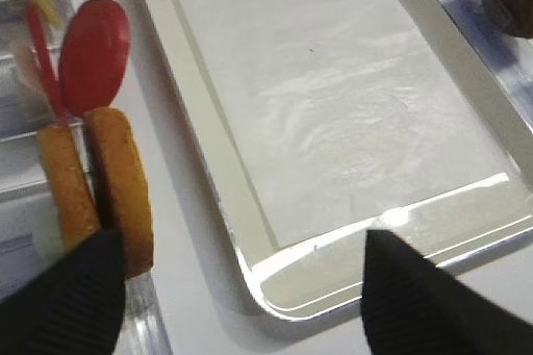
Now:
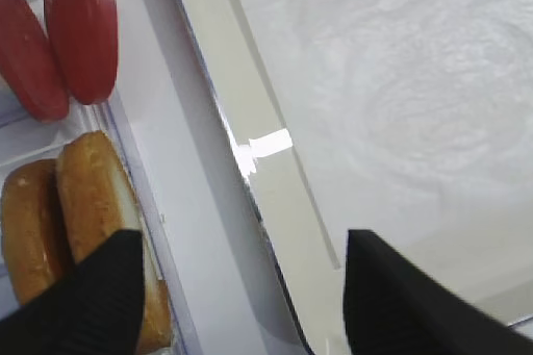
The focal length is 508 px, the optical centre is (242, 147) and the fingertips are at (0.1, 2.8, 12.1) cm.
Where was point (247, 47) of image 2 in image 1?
[209, 93]
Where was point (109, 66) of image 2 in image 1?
[117, 81]
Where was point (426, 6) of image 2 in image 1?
[334, 81]
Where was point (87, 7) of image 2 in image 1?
[108, 41]
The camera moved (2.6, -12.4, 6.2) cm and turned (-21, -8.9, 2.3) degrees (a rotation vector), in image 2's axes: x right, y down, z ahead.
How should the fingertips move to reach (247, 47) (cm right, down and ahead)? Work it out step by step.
Match in image 1: (209, 93)
Lens distortion: small
Corrected for the turn = (209, 93) rotated by (21, 8.9, -2.3) degrees = (283, -113)
Shift in y = -113 − 47 = -160 px
Pixels from centre = -113 − 147 = -260 px
Depth = (focal length × move down − pixels from centre × move ahead) / shift = (508 × (-12.4) − (-260) × 6.2) / (-160) = (-6299.2 − (-1612)) / (-160) = -4687.2 / (-160) = 29.3 cm
Right of the camera = (x − centre x) × depth / focal length = (247 − 242) × 29.3 / 508 = 0.3 cm
Down from the camera = (y − centre y) × depth / focal length = (47 − 147) × 29.3 / 508 = -5.8 cm
Offset = (right, down, depth) − fingertips = (0.3, -5.8, 29.3) − (0.1, 2.8, 12.1) = (0.2, -8.6, 17.2) cm
Would closing now pinch that exact spot? no
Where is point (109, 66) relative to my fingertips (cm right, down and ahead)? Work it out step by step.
Match in image 1: (117, 81)
Lens distortion: small
Corrected for the turn = (117, 81) rotated by (21, 8.9, -2.3) degrees = (182, -119)
Shift in y = -119 − 66 = -185 px
Pixels from centre = -119 − 147 = -266 px
Depth = (focal length × move down − pixels from centre × move ahead) / shift = (508 × (-12.4) − (-266) × 6.2) / (-185) = (-6299.2 − (-1649.2)) / (-185) = -4650 / (-185) = 25.1 cm
Right of the camera = (x − centre x) × depth / focal length = (109 − 242) × 25.1 / 508 = -6.6 cm
Down from the camera = (y − centre y) × depth / focal length = (66 − 147) × 25.1 / 508 = -4.0 cm
Offset = (right, down, depth) − fingertips = (-6.6, -4.0, 25.1) − (0.1, 2.8, 12.1) = (-6.7, -6.8, 13.0) cm
Would closing now pinch that exact spot? no
